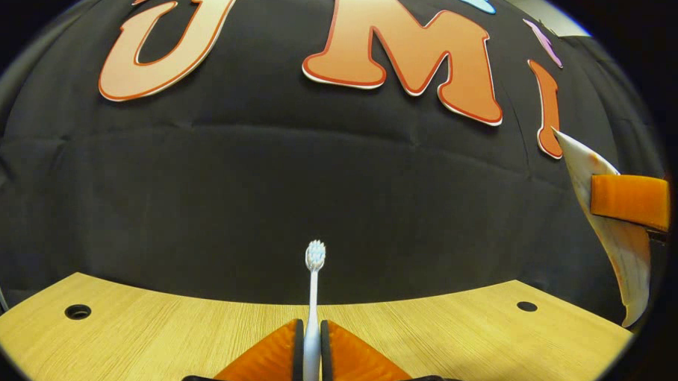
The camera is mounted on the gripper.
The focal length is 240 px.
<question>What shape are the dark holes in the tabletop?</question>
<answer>Round</answer>
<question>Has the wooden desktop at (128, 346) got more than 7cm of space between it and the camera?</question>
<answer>Yes</answer>
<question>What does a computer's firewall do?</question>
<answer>It monitors network traffic and blocks connections that its rules do not allow.</answer>
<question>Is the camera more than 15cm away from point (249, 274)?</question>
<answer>Yes</answer>
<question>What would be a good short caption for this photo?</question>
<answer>A gripper with orange fingers holds a white toothbrush upright.</answer>
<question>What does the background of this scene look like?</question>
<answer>It is a black cloth backdrop with large orange letters on it.</answer>
